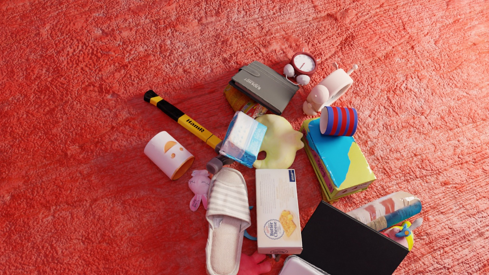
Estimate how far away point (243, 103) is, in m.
0.933
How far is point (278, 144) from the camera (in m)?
0.927
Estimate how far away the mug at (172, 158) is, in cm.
90.4
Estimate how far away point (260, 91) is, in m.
0.965
